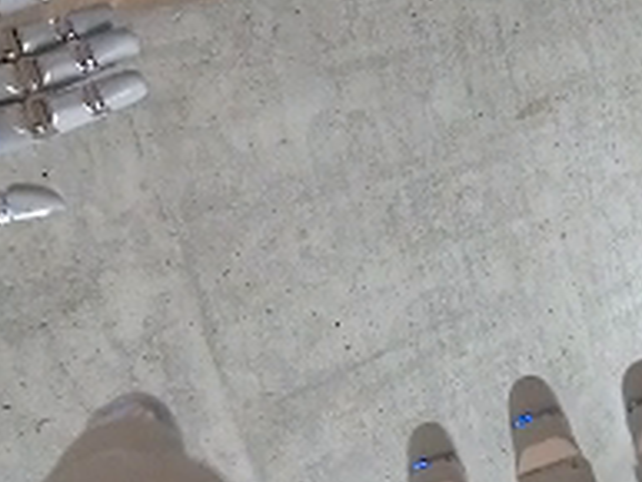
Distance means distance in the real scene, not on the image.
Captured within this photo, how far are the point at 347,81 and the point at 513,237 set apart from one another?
38.5 cm

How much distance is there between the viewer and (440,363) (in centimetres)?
115.4

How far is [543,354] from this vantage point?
1.27 m

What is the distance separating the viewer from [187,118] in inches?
39.53

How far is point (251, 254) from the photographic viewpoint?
3.356 feet

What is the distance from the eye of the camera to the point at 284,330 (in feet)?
3.38

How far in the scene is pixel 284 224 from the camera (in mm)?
1052

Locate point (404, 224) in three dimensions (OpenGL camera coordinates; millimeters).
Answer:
(135, 20, -1153)

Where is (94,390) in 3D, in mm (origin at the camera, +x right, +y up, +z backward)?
(-267, -170, -903)

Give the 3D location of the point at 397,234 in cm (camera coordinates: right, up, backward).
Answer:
(12.4, 0.5, -114.4)

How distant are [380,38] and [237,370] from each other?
20.71 inches

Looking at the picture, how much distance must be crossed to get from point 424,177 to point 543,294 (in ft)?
1.02

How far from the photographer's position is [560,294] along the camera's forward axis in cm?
130.6

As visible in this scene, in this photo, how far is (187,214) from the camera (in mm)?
986

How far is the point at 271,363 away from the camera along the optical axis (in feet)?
3.33

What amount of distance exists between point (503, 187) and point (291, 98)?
0.41 meters
